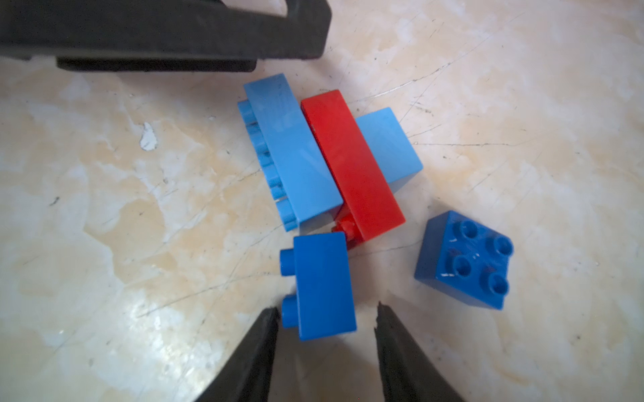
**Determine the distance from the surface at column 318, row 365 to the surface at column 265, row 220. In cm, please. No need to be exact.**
~7cm.

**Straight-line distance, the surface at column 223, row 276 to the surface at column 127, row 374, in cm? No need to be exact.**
~5cm.

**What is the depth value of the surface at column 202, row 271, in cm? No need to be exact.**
~10cm.

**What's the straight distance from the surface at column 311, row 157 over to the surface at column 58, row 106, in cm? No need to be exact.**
~14cm.

